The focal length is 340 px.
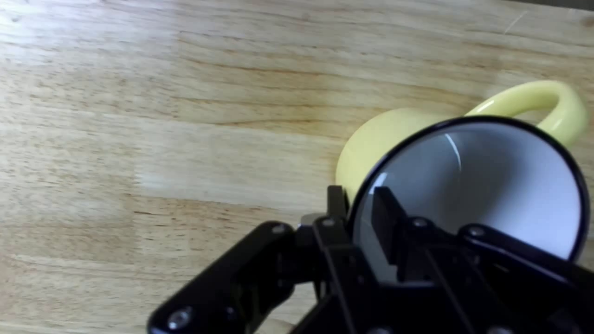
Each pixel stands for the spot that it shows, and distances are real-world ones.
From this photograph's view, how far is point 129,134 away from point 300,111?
0.106 m

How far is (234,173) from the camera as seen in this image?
8.54 inches

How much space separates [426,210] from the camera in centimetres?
21.5

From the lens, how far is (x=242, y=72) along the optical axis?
20.0 centimetres

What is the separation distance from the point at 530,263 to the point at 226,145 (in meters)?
0.164

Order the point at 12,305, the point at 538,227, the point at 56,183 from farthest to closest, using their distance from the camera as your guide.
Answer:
1. the point at 12,305
2. the point at 56,183
3. the point at 538,227

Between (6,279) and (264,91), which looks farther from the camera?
(6,279)

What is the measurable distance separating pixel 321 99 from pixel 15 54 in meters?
0.177

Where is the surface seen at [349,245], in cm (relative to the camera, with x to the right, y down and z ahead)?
(1.6, 2.4, 10.6)

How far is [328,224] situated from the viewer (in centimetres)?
12.6

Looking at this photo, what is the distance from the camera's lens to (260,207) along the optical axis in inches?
8.80

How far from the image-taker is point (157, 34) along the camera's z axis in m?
0.193

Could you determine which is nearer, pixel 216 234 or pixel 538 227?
pixel 538 227

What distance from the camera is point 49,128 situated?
8.14 inches

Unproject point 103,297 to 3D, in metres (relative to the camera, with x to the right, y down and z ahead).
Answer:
(-0.138, 0.091, 0.240)

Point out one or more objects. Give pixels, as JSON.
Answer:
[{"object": "cup", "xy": [371, 141]}]

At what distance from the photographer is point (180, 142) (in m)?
0.211

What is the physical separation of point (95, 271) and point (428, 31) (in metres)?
0.264
